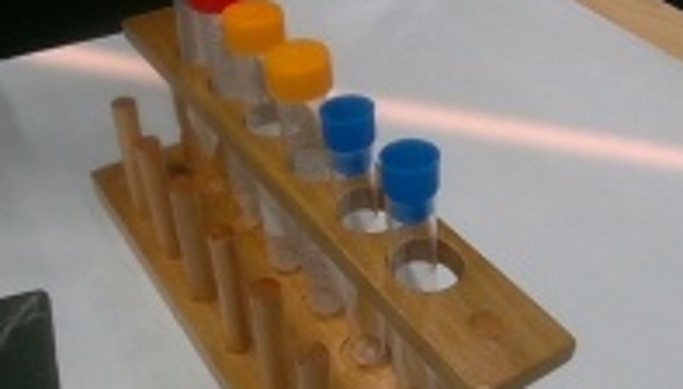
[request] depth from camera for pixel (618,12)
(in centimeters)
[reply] Its depth is about 59.4 cm.
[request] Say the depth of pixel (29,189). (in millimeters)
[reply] 387 mm from the camera.
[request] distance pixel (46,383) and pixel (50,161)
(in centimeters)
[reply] Around 34.9 cm.
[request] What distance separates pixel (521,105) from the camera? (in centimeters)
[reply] Looks like 45.2 cm.
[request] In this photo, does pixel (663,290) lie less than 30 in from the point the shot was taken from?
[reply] Yes.
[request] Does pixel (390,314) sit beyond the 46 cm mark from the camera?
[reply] No.
